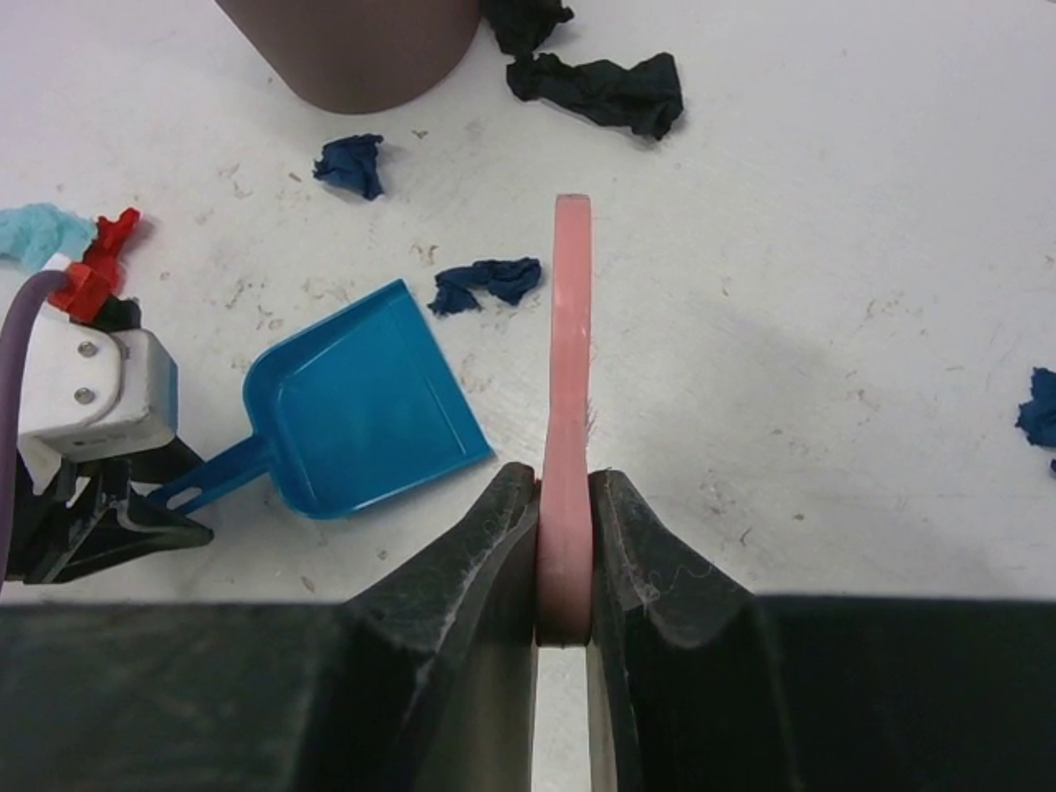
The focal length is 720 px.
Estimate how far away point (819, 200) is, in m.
0.419
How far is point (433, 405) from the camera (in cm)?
41.4
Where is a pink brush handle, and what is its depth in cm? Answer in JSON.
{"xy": [565, 504], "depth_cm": 11.6}
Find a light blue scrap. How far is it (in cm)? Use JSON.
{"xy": [30, 231], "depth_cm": 49.5}
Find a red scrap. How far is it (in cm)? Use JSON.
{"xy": [80, 297], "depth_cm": 26.0}
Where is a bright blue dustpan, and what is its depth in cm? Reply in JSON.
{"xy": [365, 428], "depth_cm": 41.6}
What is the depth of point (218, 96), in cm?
53.5
